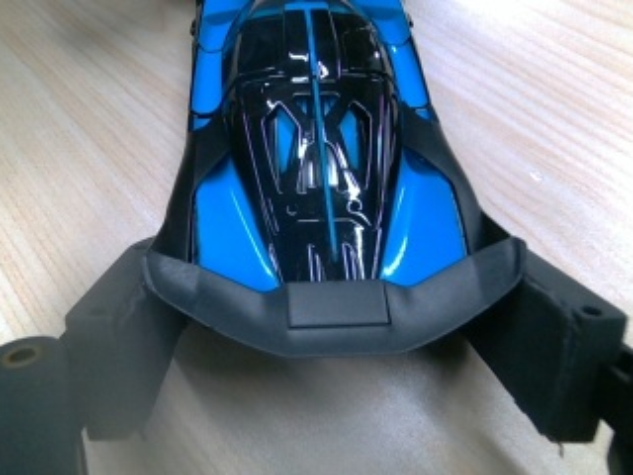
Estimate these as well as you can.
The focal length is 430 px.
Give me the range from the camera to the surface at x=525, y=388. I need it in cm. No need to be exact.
7cm
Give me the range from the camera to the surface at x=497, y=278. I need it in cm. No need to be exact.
7cm
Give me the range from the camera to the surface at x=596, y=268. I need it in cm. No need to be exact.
12cm
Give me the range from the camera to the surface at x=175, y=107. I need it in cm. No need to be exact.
14cm
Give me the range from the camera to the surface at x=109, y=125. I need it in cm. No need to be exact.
13cm
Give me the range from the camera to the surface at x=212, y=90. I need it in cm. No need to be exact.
10cm
